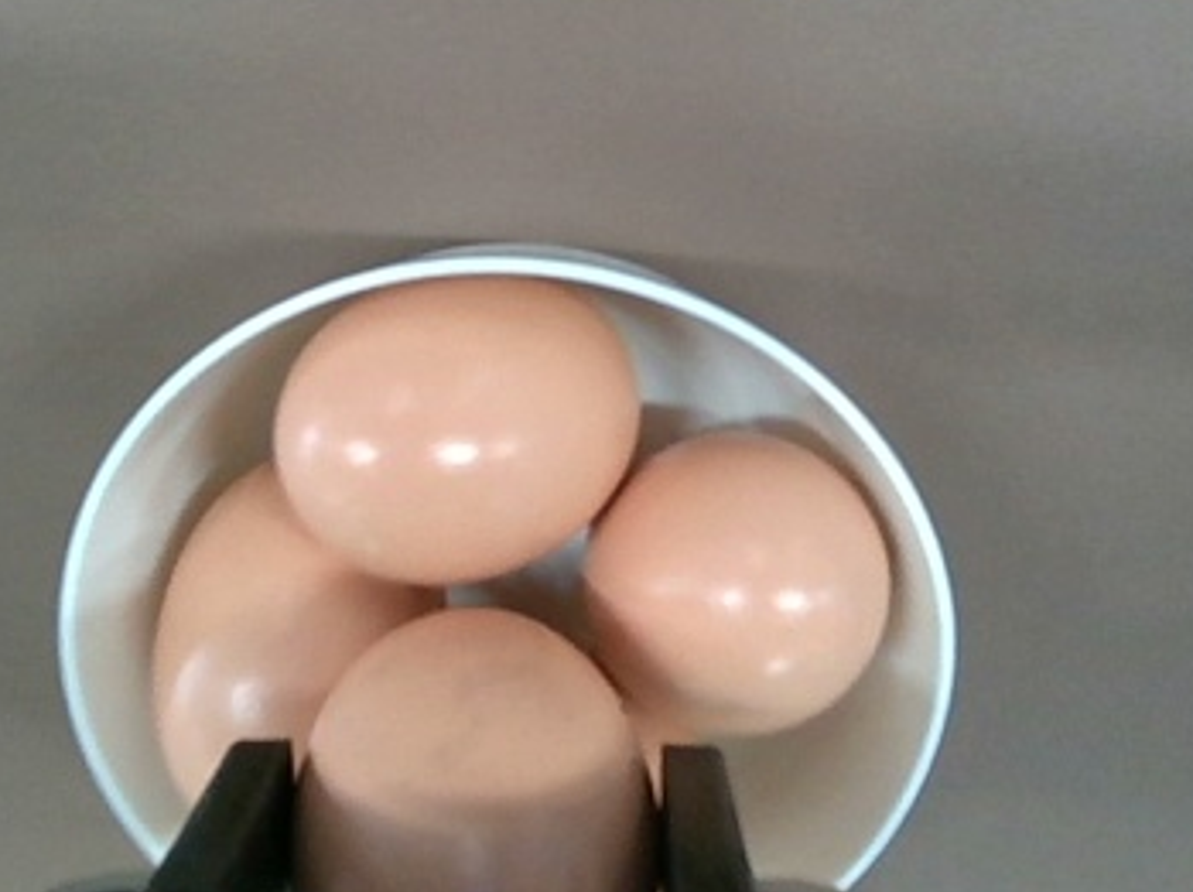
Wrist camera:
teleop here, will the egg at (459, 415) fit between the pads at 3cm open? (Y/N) N
